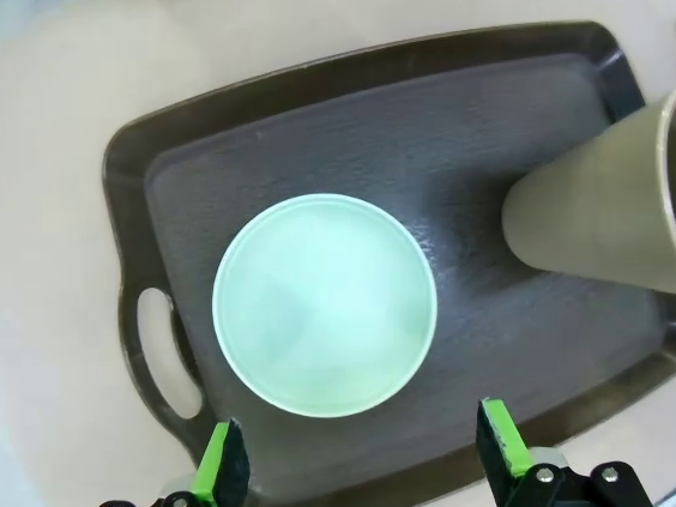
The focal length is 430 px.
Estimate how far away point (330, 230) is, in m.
0.25
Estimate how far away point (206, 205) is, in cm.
26.0
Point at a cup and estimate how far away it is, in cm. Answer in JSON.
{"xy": [617, 223], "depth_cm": 16.4}
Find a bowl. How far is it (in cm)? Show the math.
Pixel: (325, 305)
Edges: (324, 193), (324, 417)
Apparent size = 417 - 193 = 224 px
True size ~ 12.9 cm
Depth = focal length * true size / apparent size = 430 * 12.9 / 224 = 24.8 cm
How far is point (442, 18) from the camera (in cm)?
28.9
